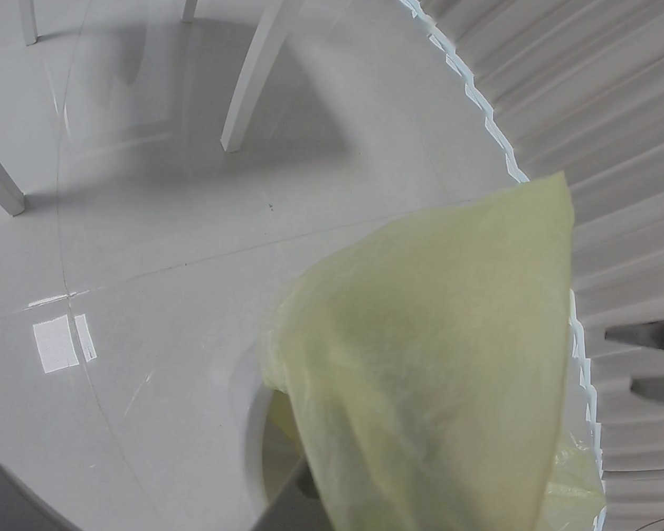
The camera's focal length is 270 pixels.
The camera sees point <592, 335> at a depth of 91.4 cm.
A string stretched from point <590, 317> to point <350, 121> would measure 132.3 cm.
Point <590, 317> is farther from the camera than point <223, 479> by 62.0 cm.
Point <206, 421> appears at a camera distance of 31.0 cm.
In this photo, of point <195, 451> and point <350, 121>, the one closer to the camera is point <195, 451>.
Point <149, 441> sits 27.0 cm from the camera.
